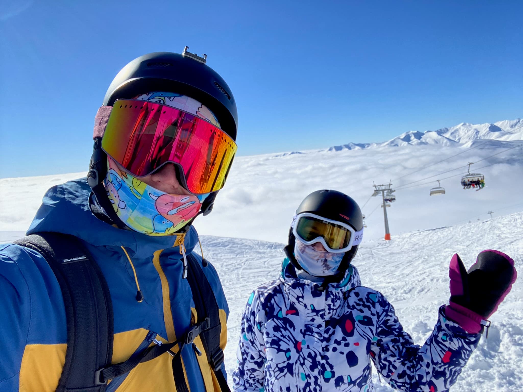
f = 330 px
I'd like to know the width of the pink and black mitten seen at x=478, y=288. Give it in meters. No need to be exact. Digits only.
0.16
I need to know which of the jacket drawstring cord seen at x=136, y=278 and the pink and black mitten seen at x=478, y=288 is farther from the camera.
pink and black mitten
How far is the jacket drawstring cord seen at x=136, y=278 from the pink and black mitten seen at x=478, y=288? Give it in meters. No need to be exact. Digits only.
0.84
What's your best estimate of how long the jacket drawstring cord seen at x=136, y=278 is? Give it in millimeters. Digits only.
114
